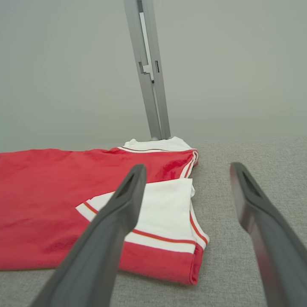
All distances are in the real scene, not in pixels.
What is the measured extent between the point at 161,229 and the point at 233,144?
25.4cm

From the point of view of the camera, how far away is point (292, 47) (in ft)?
1.764

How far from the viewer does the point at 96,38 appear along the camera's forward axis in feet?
2.175

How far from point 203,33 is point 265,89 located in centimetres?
24.9

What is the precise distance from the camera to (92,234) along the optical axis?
7.1cm

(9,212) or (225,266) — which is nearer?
(225,266)

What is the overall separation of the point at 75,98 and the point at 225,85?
51.9 centimetres

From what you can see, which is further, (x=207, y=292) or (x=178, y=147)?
(x=178, y=147)

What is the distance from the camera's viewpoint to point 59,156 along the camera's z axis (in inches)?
17.52

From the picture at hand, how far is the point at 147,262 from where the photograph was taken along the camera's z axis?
0.190 metres

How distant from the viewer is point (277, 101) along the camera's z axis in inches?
24.25

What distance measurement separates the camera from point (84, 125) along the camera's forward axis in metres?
0.833

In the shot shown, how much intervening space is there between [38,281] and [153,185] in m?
0.150

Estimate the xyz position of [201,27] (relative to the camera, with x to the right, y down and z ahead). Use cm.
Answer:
(13.6, -35.2, 57.4)

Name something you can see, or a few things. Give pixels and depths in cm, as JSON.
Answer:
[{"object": "white sleeve", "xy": [163, 214], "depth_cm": 23.7}]

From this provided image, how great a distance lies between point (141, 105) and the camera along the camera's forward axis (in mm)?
738

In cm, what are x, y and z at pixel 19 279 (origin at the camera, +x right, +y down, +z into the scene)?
(-13.5, 12.7, 22.7)

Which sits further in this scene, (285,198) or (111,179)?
(111,179)
